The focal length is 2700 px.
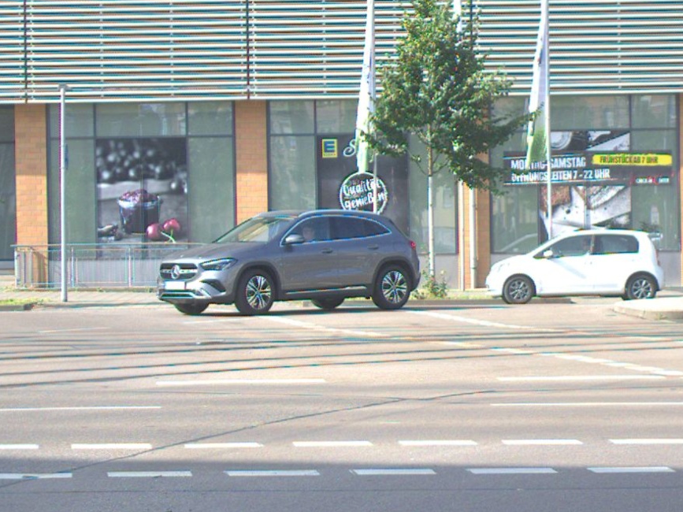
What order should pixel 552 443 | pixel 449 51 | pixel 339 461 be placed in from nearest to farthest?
pixel 339 461, pixel 552 443, pixel 449 51

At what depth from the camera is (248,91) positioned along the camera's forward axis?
213ft

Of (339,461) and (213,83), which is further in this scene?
(213,83)

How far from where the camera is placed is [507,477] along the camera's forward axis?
15177 mm

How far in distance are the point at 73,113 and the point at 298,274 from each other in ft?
83.6

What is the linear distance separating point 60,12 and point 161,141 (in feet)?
12.9

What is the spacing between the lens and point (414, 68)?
5613cm

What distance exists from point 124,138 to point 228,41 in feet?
11.5

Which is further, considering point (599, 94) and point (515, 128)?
point (599, 94)

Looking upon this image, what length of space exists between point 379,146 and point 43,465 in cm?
4975

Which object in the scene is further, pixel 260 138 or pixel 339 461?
pixel 260 138

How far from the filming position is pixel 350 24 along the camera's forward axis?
212 ft

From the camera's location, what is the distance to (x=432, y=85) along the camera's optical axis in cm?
5625

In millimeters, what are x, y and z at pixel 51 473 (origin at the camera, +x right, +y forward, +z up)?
(-1656, 15409, -1234)

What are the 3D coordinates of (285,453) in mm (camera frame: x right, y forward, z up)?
(-339, 16457, -1193)

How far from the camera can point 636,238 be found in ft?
176

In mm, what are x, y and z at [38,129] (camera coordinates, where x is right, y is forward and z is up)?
(-7638, 67959, 3154)

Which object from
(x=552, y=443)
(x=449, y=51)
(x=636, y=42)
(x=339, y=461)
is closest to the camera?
(x=339, y=461)

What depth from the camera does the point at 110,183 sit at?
65812 mm

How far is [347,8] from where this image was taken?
6468 cm

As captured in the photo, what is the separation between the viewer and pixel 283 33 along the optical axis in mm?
64823

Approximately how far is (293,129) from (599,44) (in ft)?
25.2

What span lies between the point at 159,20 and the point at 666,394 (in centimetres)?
4482
